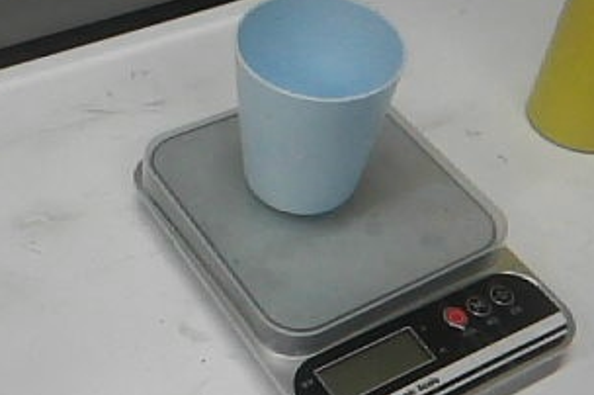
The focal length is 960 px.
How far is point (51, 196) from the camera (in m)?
0.512
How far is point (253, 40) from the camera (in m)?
0.429
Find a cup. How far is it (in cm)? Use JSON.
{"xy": [319, 55], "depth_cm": 45.1}
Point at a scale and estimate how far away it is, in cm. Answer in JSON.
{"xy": [387, 309], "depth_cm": 44.2}
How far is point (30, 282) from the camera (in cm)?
47.2
